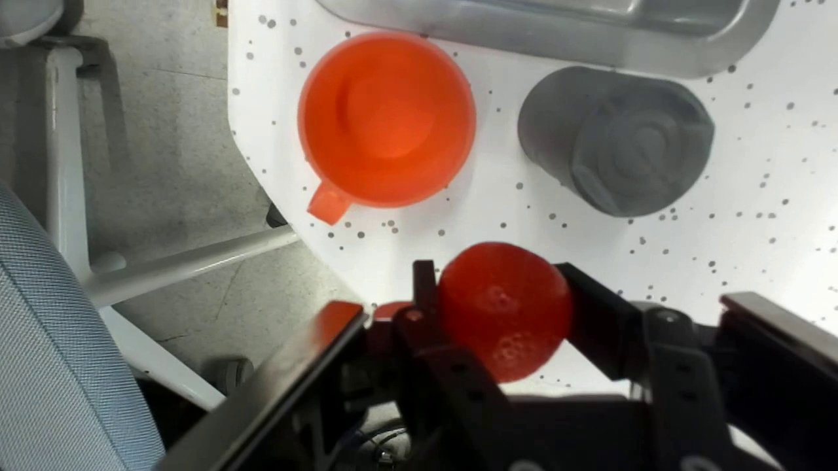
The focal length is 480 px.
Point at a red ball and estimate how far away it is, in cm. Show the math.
Position in the image: (503, 313)
Opposite edges: (455, 257), (555, 352)
Apparent size = √((555 - 455)² + (352 - 257)²) = 138 px
True size ≈ 4.0 cm
Depth = focal length × true size / apparent size = 480 × 4.0 / 138 = 13.9 cm
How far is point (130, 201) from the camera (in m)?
0.766
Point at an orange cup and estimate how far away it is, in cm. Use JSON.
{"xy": [393, 118], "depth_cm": 19.3}
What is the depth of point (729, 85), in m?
0.199
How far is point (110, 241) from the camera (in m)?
0.789
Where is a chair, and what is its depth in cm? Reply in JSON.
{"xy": [58, 341], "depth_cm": 35.2}
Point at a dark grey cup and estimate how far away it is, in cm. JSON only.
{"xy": [628, 140], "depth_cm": 14.3}
